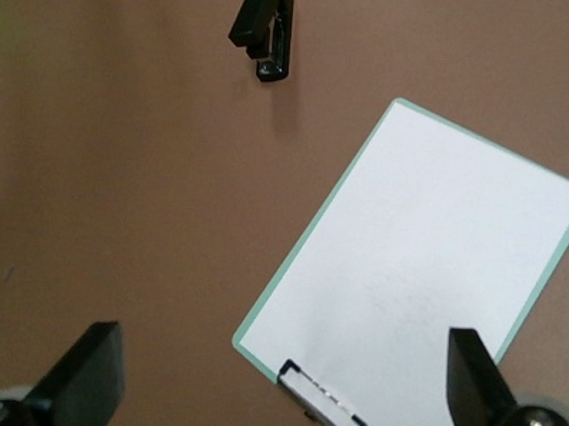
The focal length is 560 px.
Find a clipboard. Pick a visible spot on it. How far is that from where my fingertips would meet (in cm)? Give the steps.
Where the fingertips would meet: at (290, 339), depth ~ 16.4 cm
Clipboard: at (442, 232), depth ~ 52.7 cm
Forward = object depth - fingertip depth = 52.7 - 16.4 = 36.3 cm
Right of the fingertips ~ 12.1 cm
Down from the fingertips ~ 3.0 cm
Distance = sqrt(forward**2 + right**2 + down**2) = sqrt(36.3**2 + 12.1**2 + 3.0**2) = 38.4 cm
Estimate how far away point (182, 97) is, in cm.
70.8
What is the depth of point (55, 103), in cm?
78.6
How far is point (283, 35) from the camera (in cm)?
67.7
